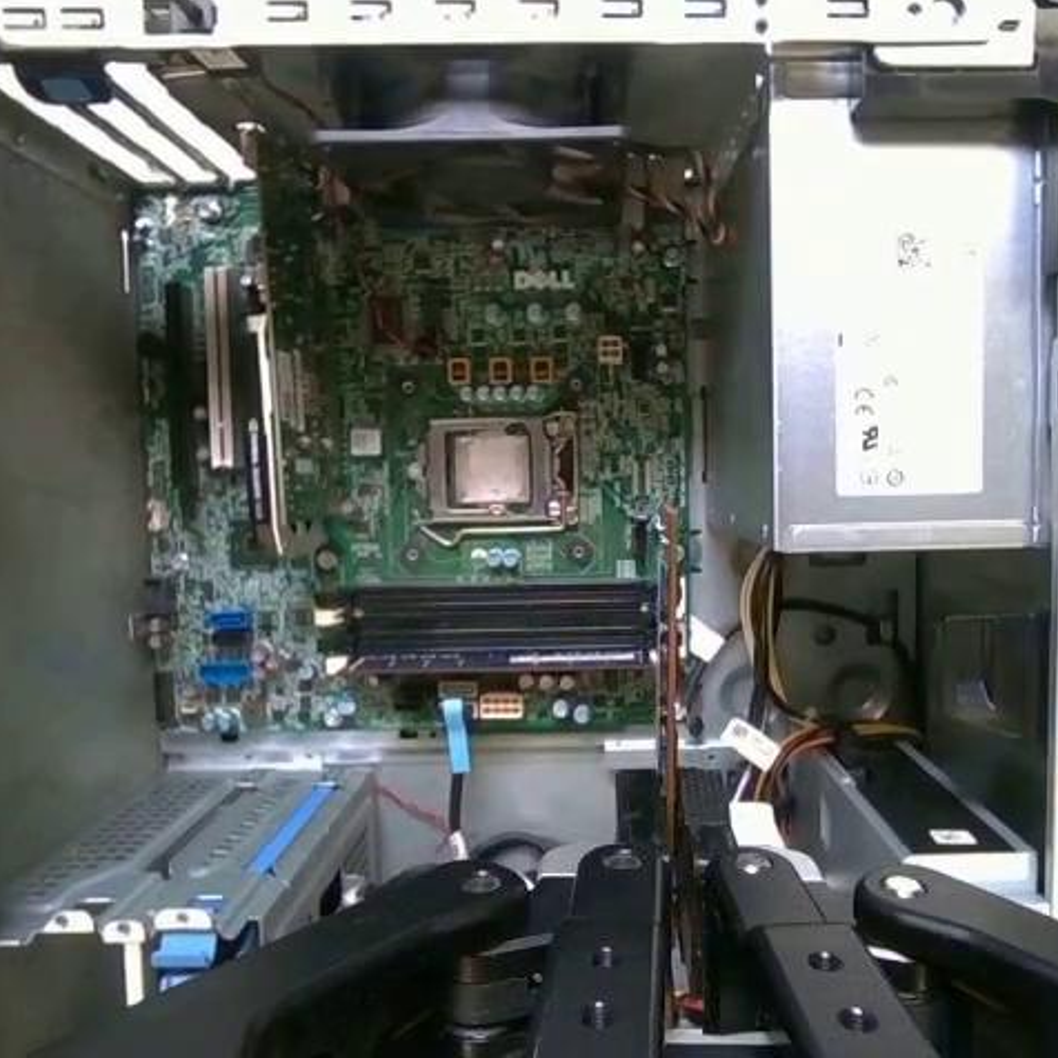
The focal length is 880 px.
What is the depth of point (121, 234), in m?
0.38
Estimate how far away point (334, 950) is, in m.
0.09
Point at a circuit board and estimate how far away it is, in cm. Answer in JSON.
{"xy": [478, 390], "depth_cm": 38.5}
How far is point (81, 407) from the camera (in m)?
0.35
